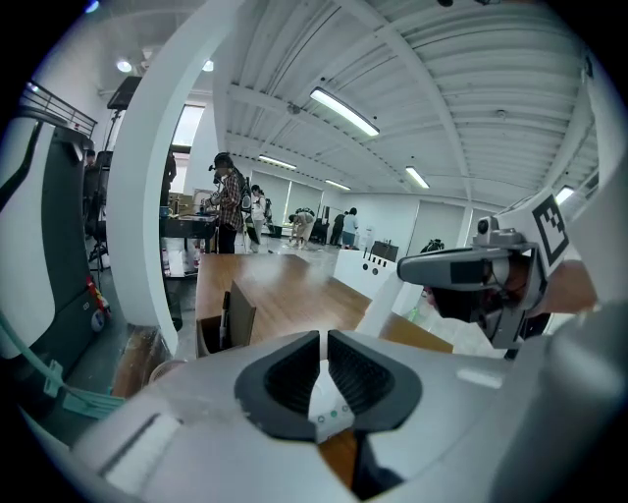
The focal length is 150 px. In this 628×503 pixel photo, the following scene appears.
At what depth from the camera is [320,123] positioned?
2090mm

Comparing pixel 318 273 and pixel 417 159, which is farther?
pixel 417 159

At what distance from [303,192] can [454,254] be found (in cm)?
546.8

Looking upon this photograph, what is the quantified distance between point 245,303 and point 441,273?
214 millimetres

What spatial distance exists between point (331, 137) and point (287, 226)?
3.514m

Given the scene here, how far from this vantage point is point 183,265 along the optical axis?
123.6cm

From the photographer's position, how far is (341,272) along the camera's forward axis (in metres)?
2.693

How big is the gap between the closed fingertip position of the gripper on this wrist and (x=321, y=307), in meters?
0.379

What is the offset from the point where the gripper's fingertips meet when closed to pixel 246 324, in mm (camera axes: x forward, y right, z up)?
(52, -94, -32)

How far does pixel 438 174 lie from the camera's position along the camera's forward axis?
2671 millimetres

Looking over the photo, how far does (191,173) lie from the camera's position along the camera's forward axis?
12.505 ft

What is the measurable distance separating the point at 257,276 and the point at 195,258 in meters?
1.157

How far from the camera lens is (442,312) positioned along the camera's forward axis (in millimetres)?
142

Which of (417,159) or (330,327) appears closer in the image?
(330,327)

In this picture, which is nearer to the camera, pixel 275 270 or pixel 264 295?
pixel 264 295

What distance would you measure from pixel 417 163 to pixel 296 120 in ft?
8.792

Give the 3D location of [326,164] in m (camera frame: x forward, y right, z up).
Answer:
(4.085, 0.279, 2.734)

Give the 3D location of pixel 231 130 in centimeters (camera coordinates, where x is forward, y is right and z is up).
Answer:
(268.3, -209.7, 304.2)

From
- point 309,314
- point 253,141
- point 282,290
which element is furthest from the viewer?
point 253,141

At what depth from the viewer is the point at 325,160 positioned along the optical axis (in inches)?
151.58

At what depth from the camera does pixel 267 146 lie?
338.5 centimetres

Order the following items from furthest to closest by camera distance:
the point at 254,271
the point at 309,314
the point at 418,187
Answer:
the point at 418,187 > the point at 254,271 > the point at 309,314

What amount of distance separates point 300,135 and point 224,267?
3.470m

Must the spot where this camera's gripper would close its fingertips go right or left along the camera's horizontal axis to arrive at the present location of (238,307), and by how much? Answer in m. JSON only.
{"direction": "left", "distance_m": 0.114}

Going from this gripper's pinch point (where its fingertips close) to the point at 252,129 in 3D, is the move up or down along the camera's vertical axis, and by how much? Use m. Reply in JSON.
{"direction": "up", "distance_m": 2.960}

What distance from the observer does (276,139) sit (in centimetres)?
311.2

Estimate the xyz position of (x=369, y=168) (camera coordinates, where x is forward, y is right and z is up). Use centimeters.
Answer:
(366.5, 145.7, 240.2)
